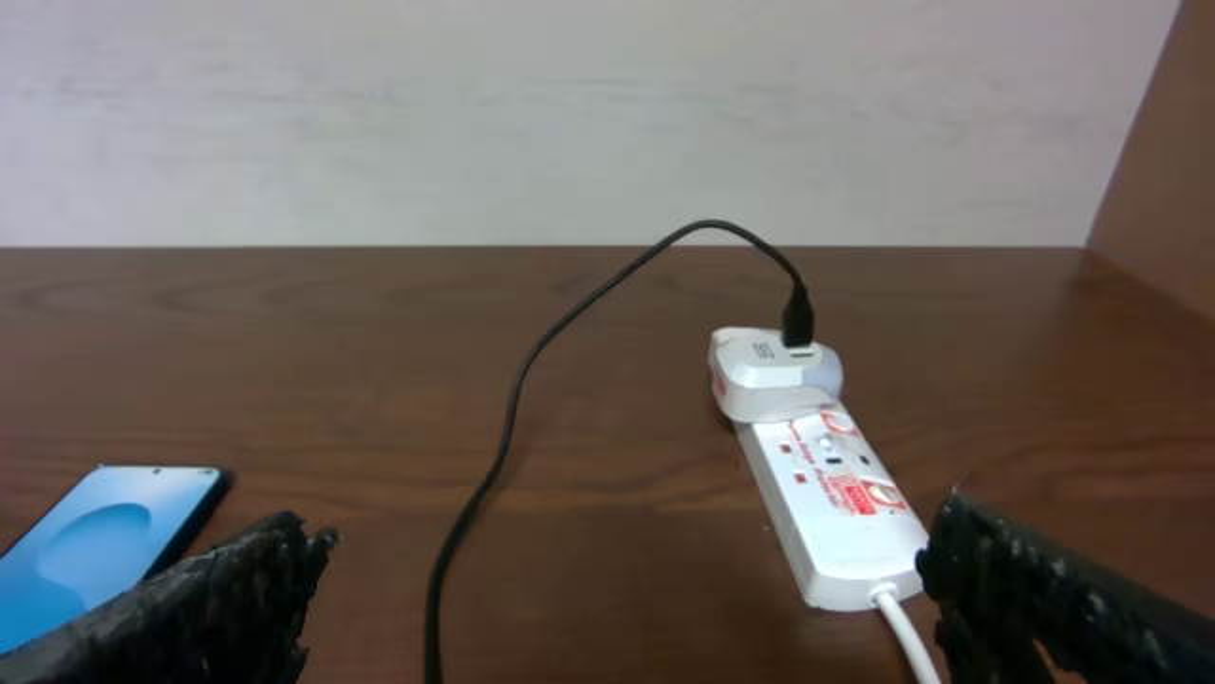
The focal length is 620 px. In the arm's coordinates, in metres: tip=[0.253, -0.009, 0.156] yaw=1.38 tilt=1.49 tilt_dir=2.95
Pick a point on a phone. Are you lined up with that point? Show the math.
Phone: pixel (120, 529)
Going straight down, the gripper lands: below the image
Gap right in the image ~ -0.229 m
Gap up in the image ~ 0.145 m
Image right, in the arm's axes = (cos(yaw), sin(yaw)) = (cos(1.38), sin(1.38)) = (0.190, 0.982)
Image up, in the arm's axes = (-sin(yaw), cos(yaw)) = (-0.982, 0.190)
Move = gap right * image right + gap up * image up = -0.229 * (0.190, 0.982) + 0.145 * (-0.982, 0.190) = (-0.186, -0.197) m
Goal = tip + move = (0.253, -0.009) + (-0.186, -0.197) = (0.067, -0.206) m
Distance to move = sqrt((-0.186)**2 + (-0.197)**2) = 0.271 m
Lined up (within 0.02 m)? 0.271 >= 0.02, so no
